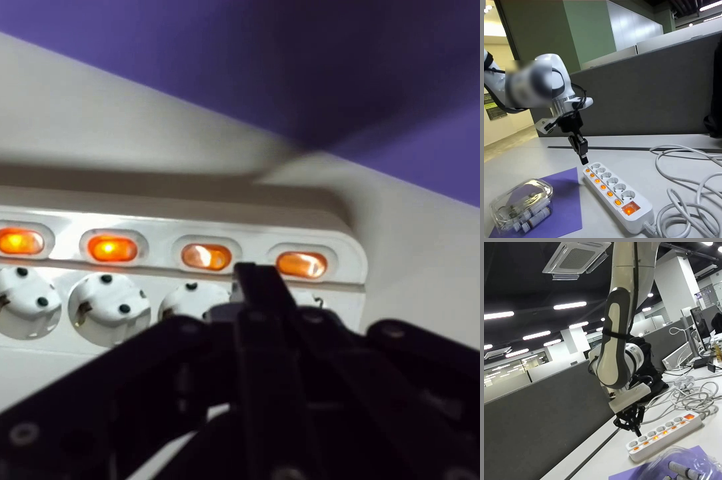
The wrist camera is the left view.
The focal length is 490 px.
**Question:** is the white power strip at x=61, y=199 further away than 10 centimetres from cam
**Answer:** yes

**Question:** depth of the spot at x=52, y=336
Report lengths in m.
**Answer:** 0.221 metres

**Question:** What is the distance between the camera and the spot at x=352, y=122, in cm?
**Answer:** 24.0 centimetres

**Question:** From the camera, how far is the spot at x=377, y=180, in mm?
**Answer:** 252 millimetres

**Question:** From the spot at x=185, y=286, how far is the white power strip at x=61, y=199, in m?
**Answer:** 0.069 metres

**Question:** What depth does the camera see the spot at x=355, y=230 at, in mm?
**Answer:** 261 millimetres

